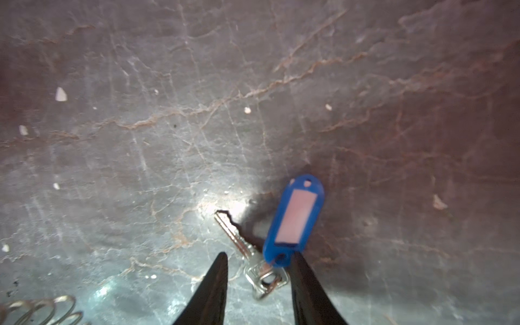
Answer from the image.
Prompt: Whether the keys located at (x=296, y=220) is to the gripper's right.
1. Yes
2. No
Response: 1

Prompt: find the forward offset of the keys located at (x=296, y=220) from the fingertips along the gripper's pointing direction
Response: 0.3 in.

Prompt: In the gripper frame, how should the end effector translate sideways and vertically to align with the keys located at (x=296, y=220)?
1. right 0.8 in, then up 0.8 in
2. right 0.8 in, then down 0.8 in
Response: 1

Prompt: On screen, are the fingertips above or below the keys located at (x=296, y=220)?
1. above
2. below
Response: 2

